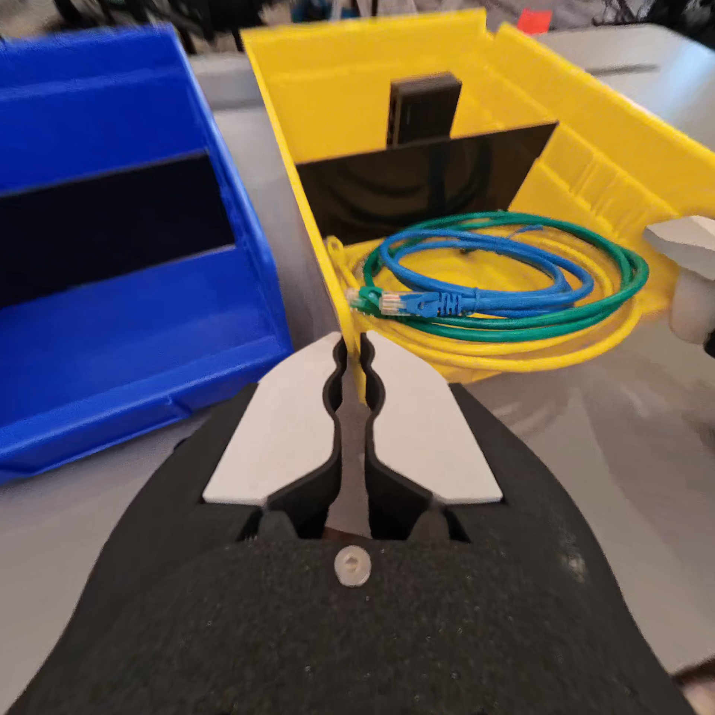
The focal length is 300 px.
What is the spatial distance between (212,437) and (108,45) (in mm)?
340

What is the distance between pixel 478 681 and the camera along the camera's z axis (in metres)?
0.038

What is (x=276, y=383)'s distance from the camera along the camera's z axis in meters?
0.095

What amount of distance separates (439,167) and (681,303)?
0.170m

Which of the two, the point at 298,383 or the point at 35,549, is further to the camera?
the point at 35,549

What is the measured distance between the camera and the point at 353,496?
17.2 centimetres

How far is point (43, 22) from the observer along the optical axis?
2.254m

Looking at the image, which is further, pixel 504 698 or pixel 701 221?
pixel 701 221

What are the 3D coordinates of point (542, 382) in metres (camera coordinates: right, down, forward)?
(0.129, 0.018, 0.210)

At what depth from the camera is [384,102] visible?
28.9 cm

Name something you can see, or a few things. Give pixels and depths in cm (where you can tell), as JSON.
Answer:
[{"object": "blue plug", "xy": [421, 304], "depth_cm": 14.5}, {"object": "blue bin", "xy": [116, 232], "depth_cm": 21.3}, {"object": "blue cord", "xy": [483, 247]}, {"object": "green plug", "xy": [364, 299], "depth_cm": 14.8}, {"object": "yellow bin", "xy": [371, 97], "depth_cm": 28.2}, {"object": "black divider", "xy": [406, 186], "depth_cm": 22.3}]

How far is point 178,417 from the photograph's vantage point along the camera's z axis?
0.530 ft

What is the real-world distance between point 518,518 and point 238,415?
0.232ft

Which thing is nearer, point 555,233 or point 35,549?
point 35,549

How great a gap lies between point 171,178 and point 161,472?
0.692 feet

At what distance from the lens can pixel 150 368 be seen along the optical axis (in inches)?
8.04

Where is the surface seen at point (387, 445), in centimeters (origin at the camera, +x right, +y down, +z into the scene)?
(0.8, 2.2, 7.4)

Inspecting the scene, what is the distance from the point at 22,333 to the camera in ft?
0.705
